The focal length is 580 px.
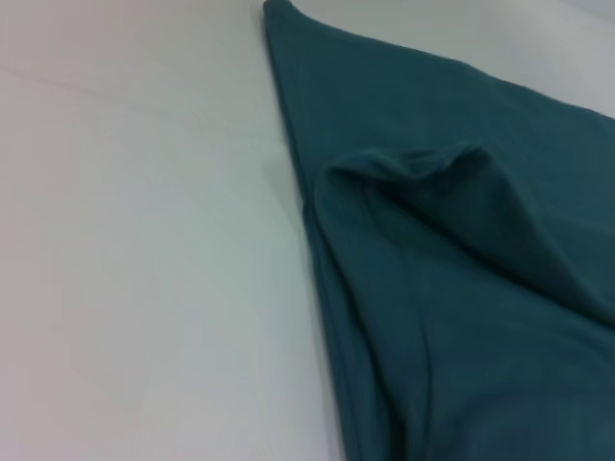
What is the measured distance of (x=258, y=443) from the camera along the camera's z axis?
193 mm

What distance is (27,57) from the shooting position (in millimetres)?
292

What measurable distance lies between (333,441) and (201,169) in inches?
5.58

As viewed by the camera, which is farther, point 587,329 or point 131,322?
point 587,329

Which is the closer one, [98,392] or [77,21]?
[98,392]

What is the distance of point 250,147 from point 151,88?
61 mm

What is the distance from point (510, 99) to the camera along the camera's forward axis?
0.487 m

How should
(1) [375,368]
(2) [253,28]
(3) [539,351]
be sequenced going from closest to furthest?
1. (1) [375,368]
2. (3) [539,351]
3. (2) [253,28]

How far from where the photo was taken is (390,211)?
0.304m

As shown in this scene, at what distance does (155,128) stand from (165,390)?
0.145 m

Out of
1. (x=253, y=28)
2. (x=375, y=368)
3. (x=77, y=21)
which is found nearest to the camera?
(x=375, y=368)

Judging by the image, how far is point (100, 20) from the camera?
342mm

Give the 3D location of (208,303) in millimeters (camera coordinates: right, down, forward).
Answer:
(-36, 26, 226)

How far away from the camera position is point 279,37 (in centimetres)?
40.6

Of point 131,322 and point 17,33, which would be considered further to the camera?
point 17,33

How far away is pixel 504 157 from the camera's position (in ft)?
1.343

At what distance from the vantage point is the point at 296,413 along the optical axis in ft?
0.675

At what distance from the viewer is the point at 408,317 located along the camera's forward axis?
0.836 feet

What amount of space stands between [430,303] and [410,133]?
0.500ft

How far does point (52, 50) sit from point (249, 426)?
0.222 metres

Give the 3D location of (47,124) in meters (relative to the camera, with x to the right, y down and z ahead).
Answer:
(-0.113, -0.049, 0.264)

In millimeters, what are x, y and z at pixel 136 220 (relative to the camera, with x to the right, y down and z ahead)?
(-68, -6, 242)

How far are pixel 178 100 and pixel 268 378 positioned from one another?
0.558 feet
